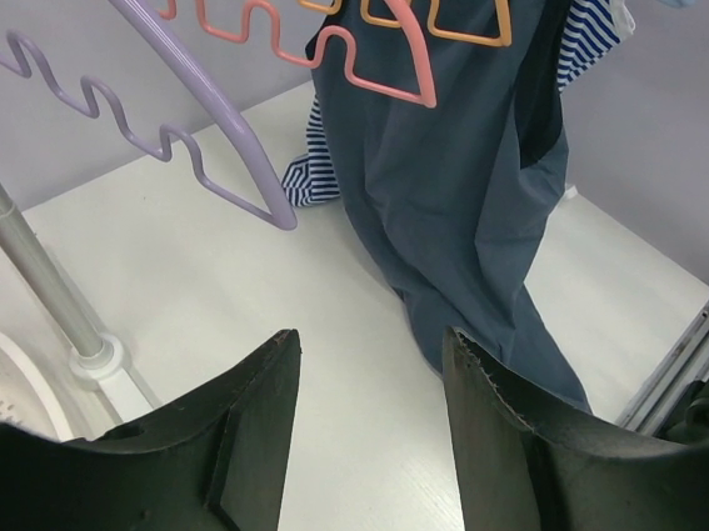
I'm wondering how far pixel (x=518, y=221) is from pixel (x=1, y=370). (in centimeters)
55.8 centimetres
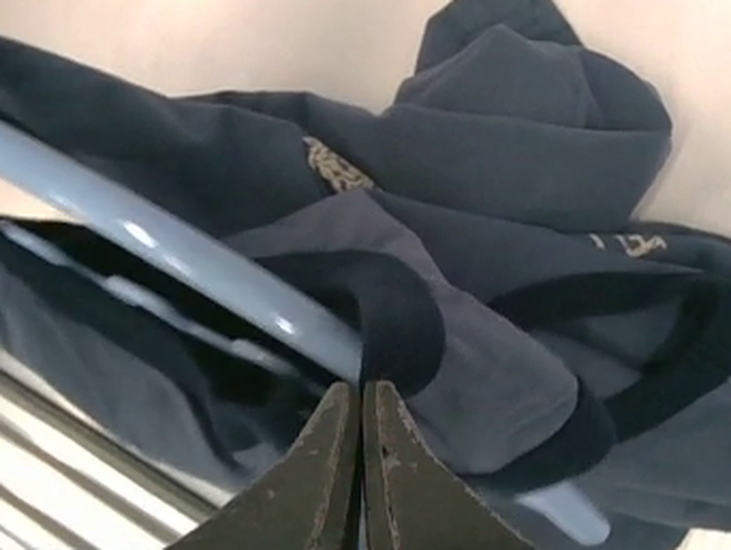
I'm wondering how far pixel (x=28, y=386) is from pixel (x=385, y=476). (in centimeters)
38.9 centimetres
